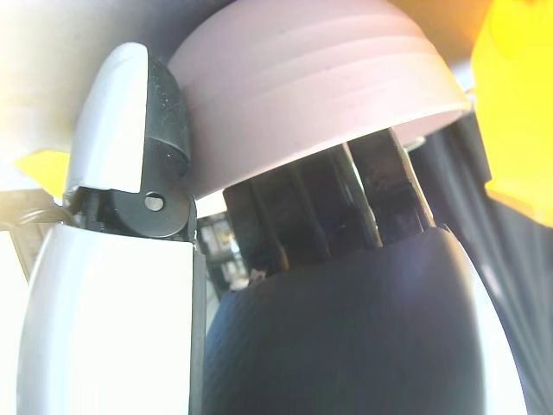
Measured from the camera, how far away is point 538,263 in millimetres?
716

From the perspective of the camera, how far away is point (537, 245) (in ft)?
2.34

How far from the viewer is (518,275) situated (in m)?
0.74

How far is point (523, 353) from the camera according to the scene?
750 mm

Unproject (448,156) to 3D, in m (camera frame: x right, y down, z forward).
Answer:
(0.416, -0.176, 0.778)

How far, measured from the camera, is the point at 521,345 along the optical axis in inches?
29.55

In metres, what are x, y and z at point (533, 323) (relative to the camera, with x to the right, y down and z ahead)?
(0.623, 0.271, 0.734)

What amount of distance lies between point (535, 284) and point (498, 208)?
21.4cm

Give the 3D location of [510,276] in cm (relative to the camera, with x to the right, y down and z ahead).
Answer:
(56.9, 14.8, 74.8)

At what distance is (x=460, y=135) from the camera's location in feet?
2.49

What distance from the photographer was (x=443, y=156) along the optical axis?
2.567ft

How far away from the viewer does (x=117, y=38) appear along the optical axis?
11.8 cm

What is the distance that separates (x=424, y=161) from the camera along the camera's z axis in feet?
2.64
